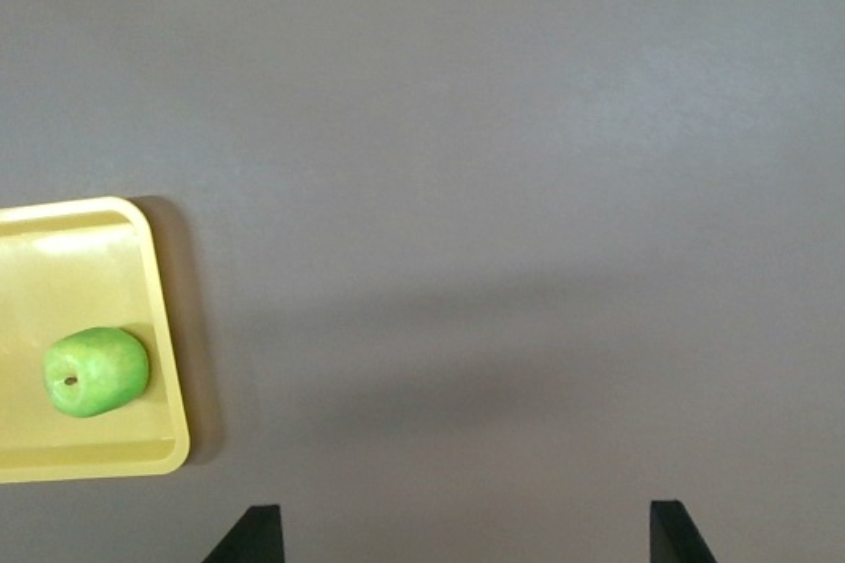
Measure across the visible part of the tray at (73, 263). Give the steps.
Real size ≈ 26.5 cm
Edges: (74, 200), (89, 476)
Apparent size = √((89 - 74)² + (476 - 200)²) = 276 px
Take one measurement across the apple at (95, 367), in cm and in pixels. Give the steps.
Real size ≈ 7.3 cm
Edges: (83, 331), (109, 409)
Apparent size = √((109 - 83)² + (409 - 331)²) = 82 px
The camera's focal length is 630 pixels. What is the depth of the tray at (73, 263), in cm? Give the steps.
Distance from the camera = focal length · real size / apparent size = 630 · 26.5 / 276 = 60.5 cm
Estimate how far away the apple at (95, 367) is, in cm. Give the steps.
Distance from the camera = focal length · real size / apparent size = 630 · 7.3 / 82 = 56.1 cm
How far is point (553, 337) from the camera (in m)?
0.55
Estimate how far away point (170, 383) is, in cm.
56.9
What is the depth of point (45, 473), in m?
0.61
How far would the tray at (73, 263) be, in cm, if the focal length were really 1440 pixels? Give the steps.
Distance from the camera = focal length · real size / apparent size = 1440 · 26.5 / 276 = 138.3 cm
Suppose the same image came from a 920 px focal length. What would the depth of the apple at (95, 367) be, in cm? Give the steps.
Distance from the camera = focal length · real size / apparent size = 920 · 7.3 / 82 = 81.9 cm
